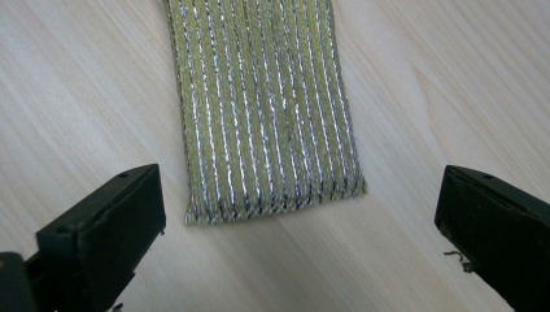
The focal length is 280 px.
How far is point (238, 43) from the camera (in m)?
0.158
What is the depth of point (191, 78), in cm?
15.3
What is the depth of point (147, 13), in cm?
15.5
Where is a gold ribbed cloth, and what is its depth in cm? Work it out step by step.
Position in the image: (271, 154)
Edge pixels: (182, 112), (343, 97)
Apparent size = sqrt((343 - 182)^2 + (112 - 97)^2) = 162 px
Physical size: about 9.0 cm
Distance = focal length * physical size / apparent size = 280 * 9.0 / 162 = 15.6 cm
